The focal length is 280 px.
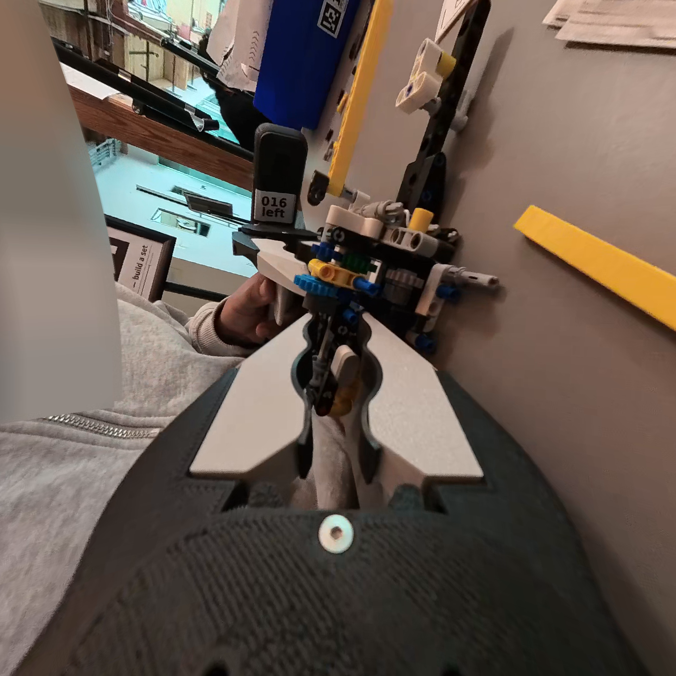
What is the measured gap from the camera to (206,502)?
0.058 metres

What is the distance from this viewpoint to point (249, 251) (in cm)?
21.1

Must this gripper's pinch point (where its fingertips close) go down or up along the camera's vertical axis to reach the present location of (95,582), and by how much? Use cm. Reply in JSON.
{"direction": "down", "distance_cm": 5.5}

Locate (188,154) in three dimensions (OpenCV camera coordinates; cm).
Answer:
(-84.2, -103.5, 160.2)

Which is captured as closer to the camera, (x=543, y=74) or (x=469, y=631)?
(x=469, y=631)

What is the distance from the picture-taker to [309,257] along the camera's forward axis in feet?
0.735

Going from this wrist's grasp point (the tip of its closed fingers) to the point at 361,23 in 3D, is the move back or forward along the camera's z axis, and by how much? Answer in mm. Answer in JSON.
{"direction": "forward", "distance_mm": 196}

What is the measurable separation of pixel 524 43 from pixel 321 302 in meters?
0.135

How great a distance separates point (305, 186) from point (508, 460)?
0.478 metres

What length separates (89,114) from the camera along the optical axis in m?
1.422

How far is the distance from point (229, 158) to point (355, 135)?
188.8 centimetres

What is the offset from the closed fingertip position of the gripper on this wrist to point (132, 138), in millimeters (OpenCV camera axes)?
(-1096, -1052, 1363)

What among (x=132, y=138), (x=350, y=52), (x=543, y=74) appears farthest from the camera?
(x=132, y=138)

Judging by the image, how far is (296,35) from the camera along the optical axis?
0.385 metres

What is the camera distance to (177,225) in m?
4.530

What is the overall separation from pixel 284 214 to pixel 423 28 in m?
0.172

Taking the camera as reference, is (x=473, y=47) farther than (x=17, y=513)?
No

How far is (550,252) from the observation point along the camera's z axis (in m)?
0.091

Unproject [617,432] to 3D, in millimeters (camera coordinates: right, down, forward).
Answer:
(67, 23, 68)

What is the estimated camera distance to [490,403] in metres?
0.100

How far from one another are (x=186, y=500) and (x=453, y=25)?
0.264 meters

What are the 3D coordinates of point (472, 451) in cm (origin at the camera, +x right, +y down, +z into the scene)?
(3.2, 2.7, 6.8)

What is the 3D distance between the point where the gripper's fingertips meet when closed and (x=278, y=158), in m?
0.181

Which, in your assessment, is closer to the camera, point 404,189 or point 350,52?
point 404,189

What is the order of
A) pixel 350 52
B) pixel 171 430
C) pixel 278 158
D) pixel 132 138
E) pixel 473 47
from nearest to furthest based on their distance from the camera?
pixel 171 430 → pixel 473 47 → pixel 278 158 → pixel 350 52 → pixel 132 138

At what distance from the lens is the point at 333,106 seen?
400 mm

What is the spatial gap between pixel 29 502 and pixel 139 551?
17.7 cm
